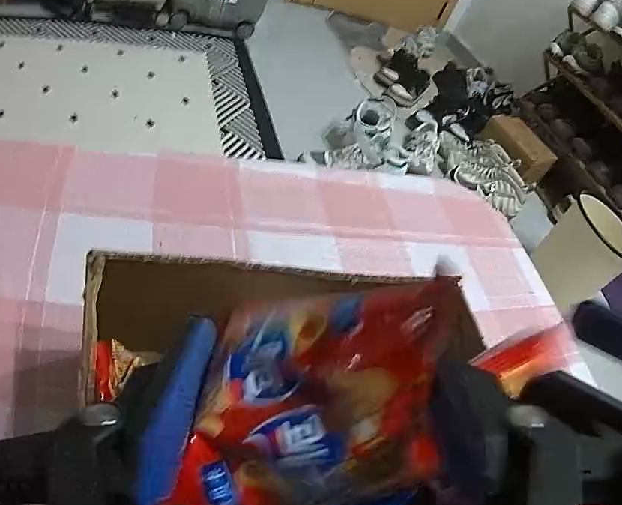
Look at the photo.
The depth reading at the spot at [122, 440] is seven centimetres.
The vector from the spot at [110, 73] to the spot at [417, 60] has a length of one hundred thirty-five centimetres.
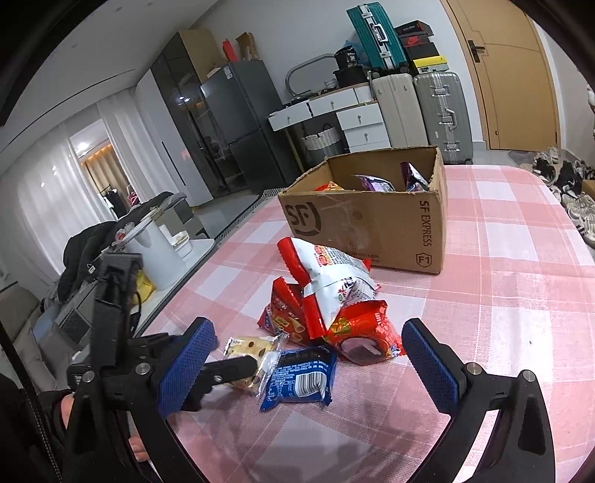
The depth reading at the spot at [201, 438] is seventeen centimetres.
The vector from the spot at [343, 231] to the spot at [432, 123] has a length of one hundred eighty-eight centimetres.
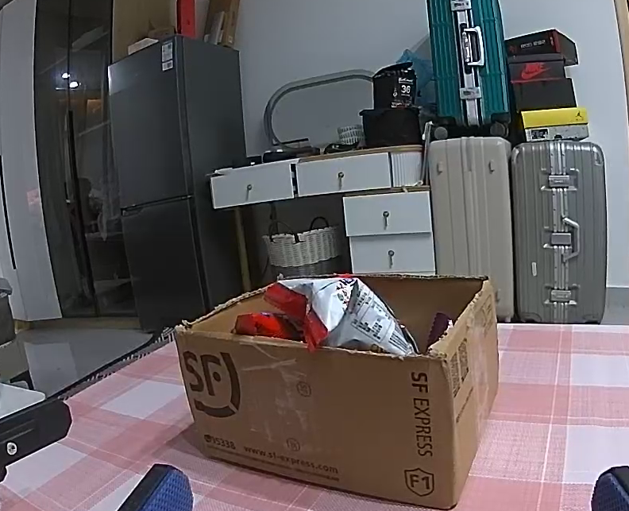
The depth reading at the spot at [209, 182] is two hundred sixty-eight centimetres.
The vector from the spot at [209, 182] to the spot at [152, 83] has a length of sixty-eight centimetres.
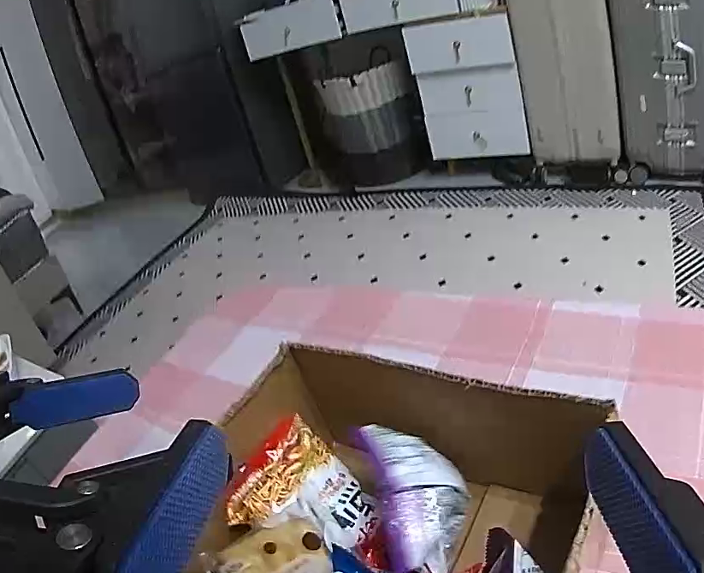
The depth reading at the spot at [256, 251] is two hundred sixteen centimetres.
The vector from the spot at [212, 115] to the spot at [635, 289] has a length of two hundred two centimetres.
